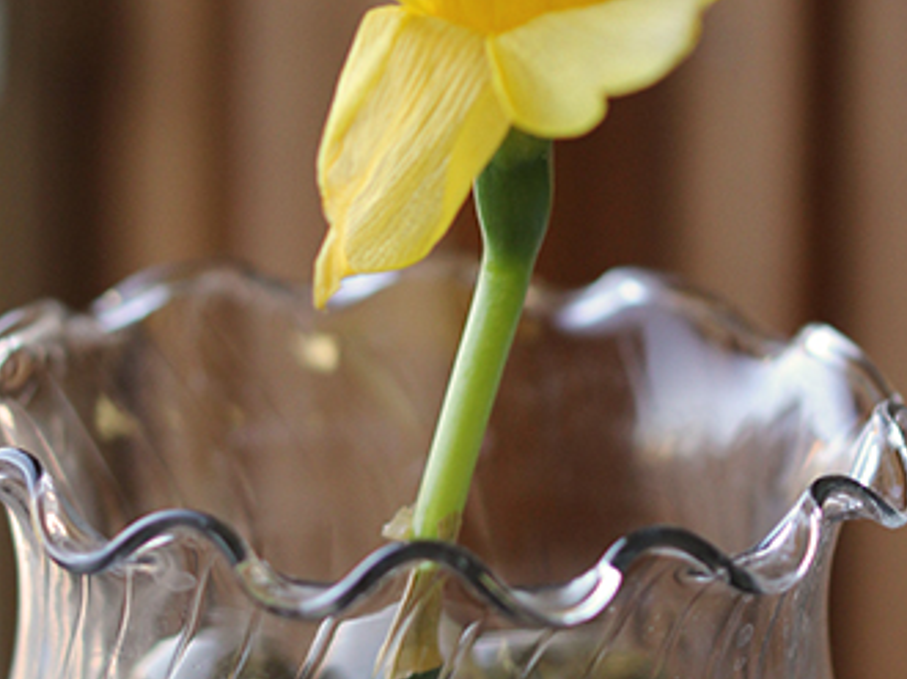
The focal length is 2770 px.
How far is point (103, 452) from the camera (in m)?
0.351
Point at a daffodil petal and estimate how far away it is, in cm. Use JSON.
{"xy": [402, 141], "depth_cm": 25.5}
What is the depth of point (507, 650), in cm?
26.6
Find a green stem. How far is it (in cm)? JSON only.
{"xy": [463, 427], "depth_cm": 26.9}
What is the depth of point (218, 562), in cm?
26.1
